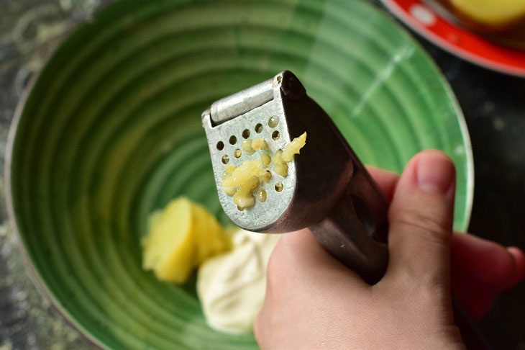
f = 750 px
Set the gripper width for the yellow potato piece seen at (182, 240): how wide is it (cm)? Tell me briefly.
4.8 cm or so.
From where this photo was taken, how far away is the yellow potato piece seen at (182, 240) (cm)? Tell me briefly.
I'd say 40.2 cm.
